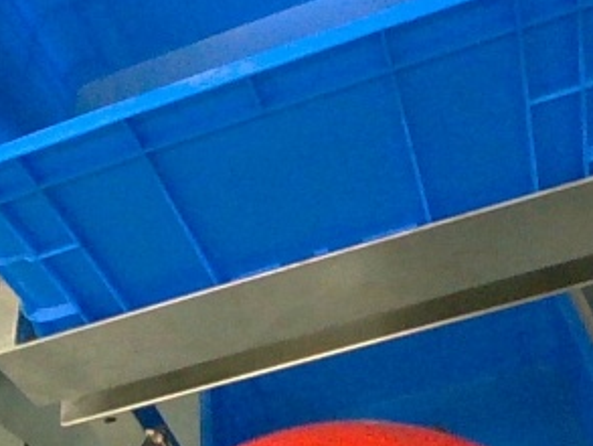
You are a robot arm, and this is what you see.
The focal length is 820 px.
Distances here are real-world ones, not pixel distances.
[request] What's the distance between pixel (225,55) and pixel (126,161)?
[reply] 29.5 cm.
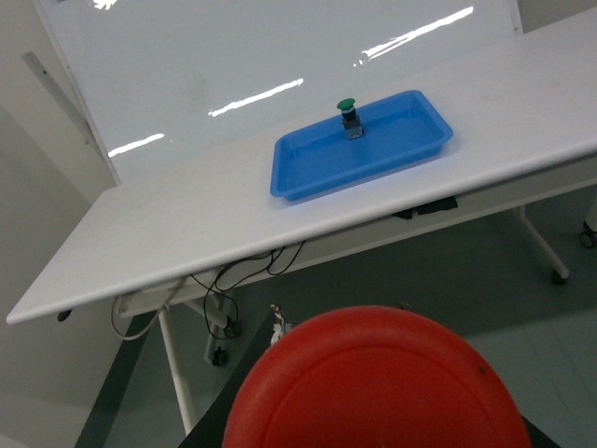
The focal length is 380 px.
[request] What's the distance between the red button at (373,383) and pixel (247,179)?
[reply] 78.5 cm.
